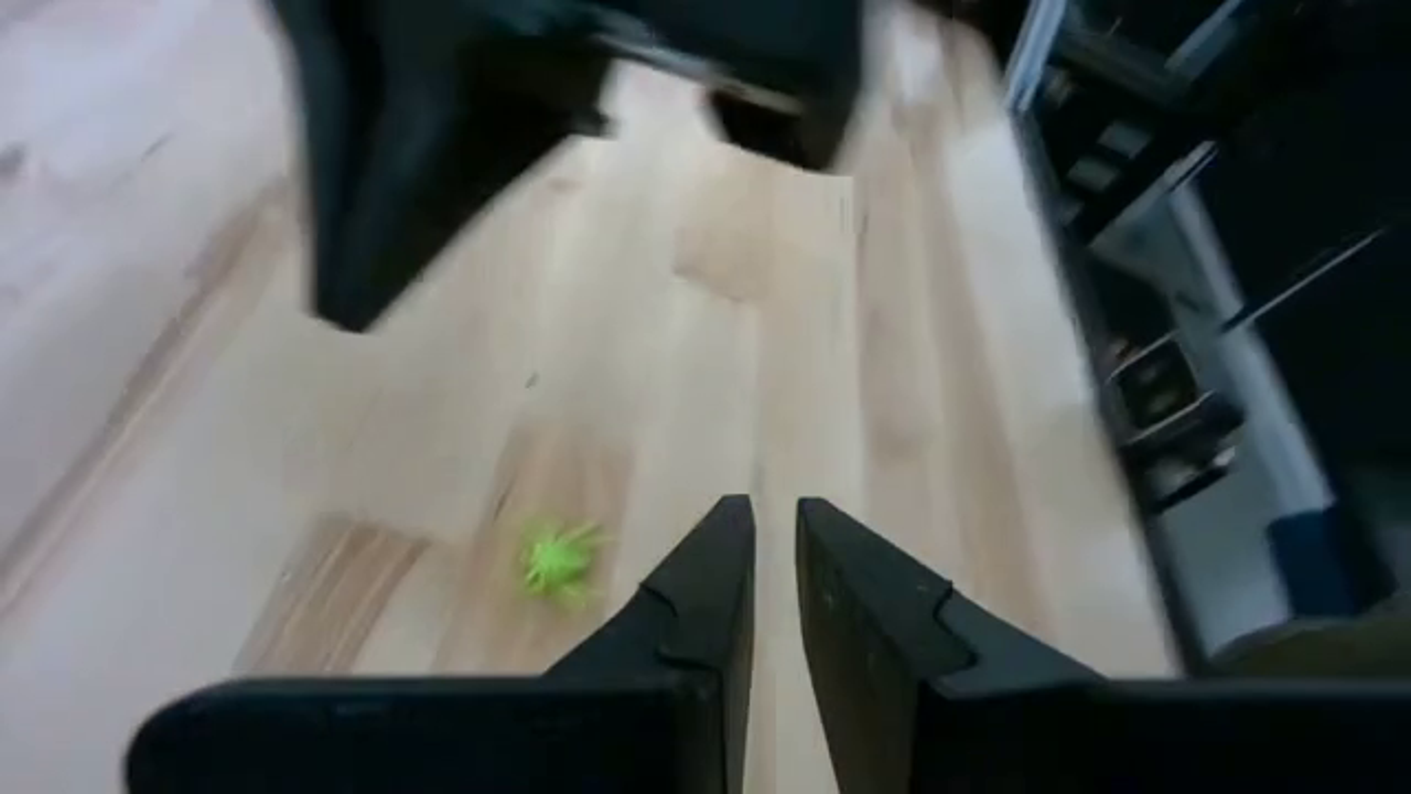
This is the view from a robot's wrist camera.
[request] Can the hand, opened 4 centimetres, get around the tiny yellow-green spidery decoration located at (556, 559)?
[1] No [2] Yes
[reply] [2] Yes
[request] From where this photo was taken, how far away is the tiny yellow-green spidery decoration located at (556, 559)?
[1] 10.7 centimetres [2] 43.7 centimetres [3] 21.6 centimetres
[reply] [3] 21.6 centimetres
